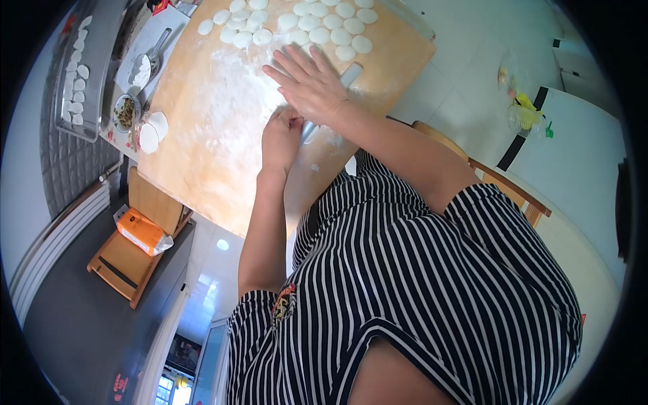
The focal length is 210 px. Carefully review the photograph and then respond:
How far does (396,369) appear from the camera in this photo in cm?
11.7

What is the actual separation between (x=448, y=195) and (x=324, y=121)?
247 mm

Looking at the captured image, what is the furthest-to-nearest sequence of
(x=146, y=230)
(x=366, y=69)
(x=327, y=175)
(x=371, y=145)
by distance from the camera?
(x=146, y=230) → (x=327, y=175) → (x=366, y=69) → (x=371, y=145)

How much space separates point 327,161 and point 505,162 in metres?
1.731

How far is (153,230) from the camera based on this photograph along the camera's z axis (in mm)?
954

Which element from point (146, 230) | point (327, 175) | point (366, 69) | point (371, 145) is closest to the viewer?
point (371, 145)

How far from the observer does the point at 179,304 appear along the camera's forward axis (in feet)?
5.840

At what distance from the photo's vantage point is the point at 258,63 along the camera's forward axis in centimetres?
33.6

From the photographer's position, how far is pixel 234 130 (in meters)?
0.415

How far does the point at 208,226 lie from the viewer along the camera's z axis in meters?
1.597

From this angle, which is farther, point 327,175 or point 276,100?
point 327,175

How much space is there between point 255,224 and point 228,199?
0.731 ft

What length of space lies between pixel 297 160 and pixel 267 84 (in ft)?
0.607

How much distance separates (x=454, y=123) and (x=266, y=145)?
1.362 m

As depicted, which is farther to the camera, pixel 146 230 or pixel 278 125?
pixel 146 230

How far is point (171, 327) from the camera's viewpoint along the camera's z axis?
153.5cm

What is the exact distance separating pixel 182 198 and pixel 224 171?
180mm

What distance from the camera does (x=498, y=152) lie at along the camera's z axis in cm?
114.8

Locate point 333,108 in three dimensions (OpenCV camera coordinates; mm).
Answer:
(31, -176, 331)

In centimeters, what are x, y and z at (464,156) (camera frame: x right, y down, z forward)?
(71.3, -25.2, 78.0)

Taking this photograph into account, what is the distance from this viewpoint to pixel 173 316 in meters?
1.612

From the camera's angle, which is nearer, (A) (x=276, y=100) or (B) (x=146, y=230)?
(A) (x=276, y=100)

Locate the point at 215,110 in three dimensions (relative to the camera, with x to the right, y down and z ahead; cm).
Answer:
(-22.5, -22.1, 38.7)
